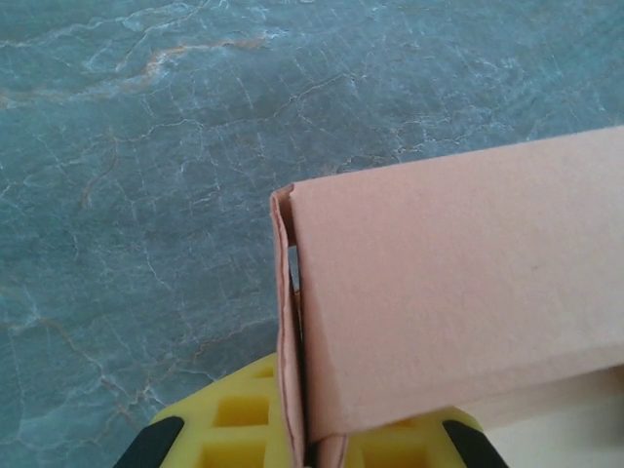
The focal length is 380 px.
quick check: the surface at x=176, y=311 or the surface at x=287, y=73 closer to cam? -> surface at x=176, y=311
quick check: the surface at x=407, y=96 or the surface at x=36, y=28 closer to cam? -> surface at x=36, y=28
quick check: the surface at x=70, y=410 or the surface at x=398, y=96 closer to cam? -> surface at x=70, y=410
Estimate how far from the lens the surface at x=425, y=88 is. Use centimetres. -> 29.3
